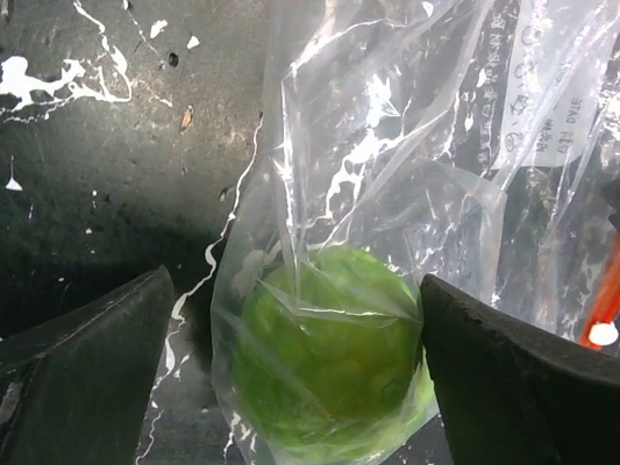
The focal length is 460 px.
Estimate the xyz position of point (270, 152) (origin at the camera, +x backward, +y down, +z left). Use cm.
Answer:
(-17.1, -3.0, 1.5)

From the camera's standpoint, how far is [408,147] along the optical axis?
206 millimetres

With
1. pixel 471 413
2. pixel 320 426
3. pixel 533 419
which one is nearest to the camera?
pixel 533 419

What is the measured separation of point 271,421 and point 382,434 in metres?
0.035

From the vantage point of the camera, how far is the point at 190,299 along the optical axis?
0.546ft

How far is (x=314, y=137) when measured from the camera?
0.589 feet

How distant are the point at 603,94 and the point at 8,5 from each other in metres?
0.306

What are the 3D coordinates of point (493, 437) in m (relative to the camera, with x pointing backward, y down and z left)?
(-0.093, 0.041, -0.037)

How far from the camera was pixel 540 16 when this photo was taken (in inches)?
9.21

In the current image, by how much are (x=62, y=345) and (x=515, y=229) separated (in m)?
0.242

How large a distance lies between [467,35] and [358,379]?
0.164 meters

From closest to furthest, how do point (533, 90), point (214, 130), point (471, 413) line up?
point (471, 413)
point (214, 130)
point (533, 90)

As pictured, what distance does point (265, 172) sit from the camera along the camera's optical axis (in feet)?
0.562

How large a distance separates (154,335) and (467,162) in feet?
0.555

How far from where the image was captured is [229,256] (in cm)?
17.1

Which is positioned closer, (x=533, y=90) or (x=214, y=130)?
(x=214, y=130)

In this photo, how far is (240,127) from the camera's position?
162 mm

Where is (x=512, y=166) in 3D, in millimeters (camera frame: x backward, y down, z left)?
(-247, -36, -109)

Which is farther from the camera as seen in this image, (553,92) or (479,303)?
(553,92)

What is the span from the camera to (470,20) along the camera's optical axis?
0.209m

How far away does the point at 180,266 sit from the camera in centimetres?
16.2

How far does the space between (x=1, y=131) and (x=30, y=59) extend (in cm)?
2.2

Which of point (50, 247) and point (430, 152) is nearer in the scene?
point (50, 247)
